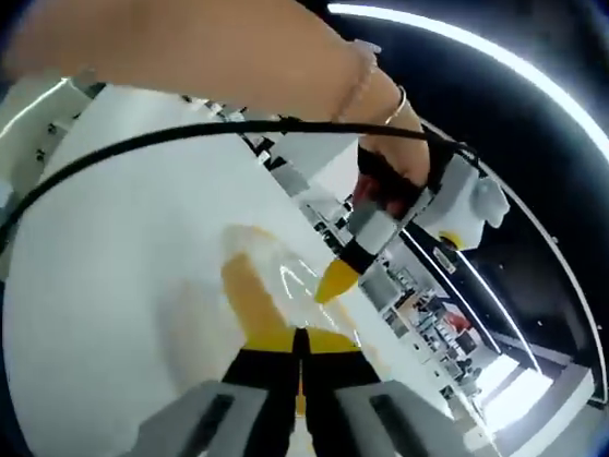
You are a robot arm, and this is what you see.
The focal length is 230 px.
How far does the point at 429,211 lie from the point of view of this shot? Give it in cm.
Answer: 19.7cm
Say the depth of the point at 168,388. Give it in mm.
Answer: 107mm
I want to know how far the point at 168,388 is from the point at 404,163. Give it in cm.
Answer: 25.9cm
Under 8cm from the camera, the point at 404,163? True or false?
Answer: false
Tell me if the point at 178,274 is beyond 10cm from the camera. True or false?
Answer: true
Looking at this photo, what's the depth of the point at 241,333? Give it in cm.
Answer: 21.0cm
